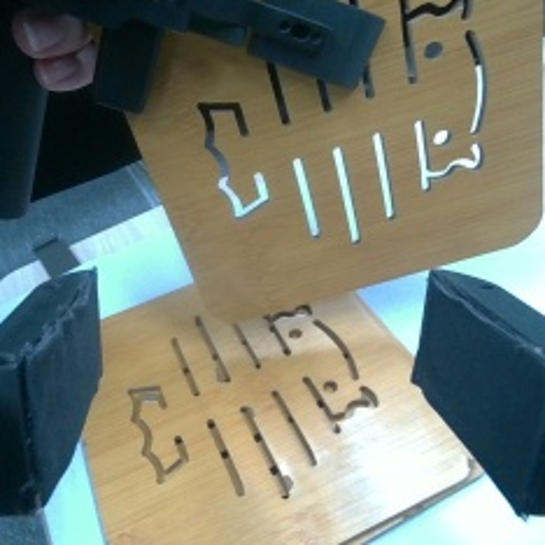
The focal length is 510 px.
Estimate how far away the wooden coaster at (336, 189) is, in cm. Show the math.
True size ≈ 13.7 cm
Edge pixels: (159, 189), (540, 81)
Size in pixels = √((540 − 159)² + (189 − 81)²) = 396 px
Depth = focal length × true size ÷ size in pixels = 510 × 13.7 ÷ 396 = 17.6 cm
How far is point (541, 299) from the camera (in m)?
0.237
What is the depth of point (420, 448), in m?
0.192
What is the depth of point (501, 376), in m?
0.075
